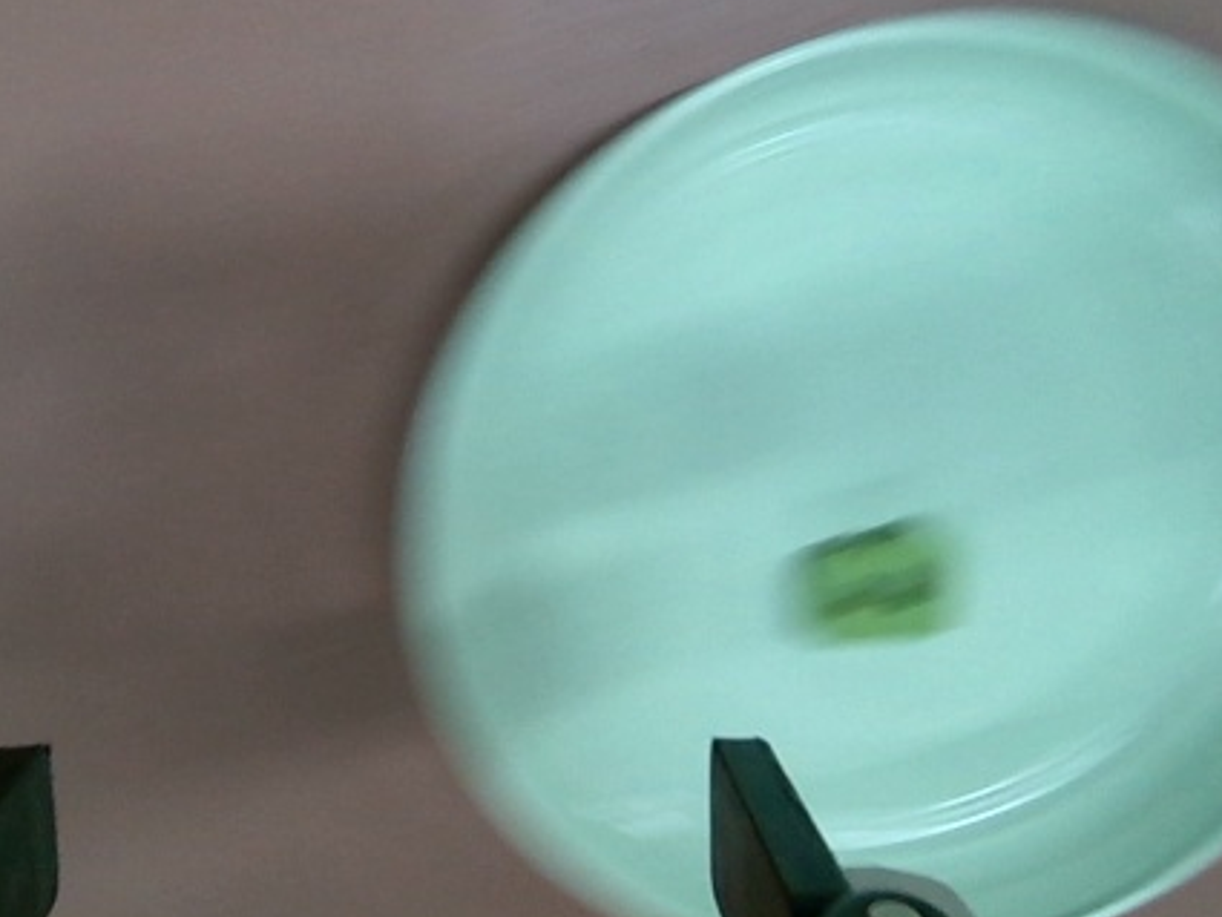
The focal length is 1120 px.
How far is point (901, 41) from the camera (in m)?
0.21
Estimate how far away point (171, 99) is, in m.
0.22
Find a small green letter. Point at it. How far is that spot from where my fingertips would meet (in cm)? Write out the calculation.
Where the fingertips would meet: pixel (382, 760), depth ≈ 16.4 cm
Small green letter: pixel (878, 573), depth ≈ 23.9 cm
Ahead = object depth - fingertip depth = 23.9 - 16.4 = 7.5 cm
Right of the fingertips ≈ 10.2 cm
Down from the fingertips ≈ -1.3 cm
Total distance = sqrt(ahead^2 + right^2 + down^2) = sqrt(7.5^2 + 10.2^2 + (-1.3)^2) = 12.7 cm
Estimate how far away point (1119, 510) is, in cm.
23.6
